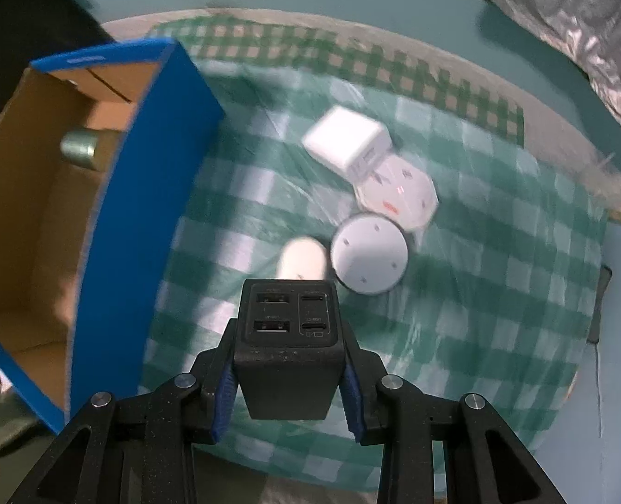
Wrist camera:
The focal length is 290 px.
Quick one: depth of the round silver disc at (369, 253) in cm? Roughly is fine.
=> 20 cm
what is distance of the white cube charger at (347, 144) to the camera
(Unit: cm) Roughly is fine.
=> 20 cm
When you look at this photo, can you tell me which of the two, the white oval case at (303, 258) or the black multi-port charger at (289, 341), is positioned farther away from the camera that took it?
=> The white oval case
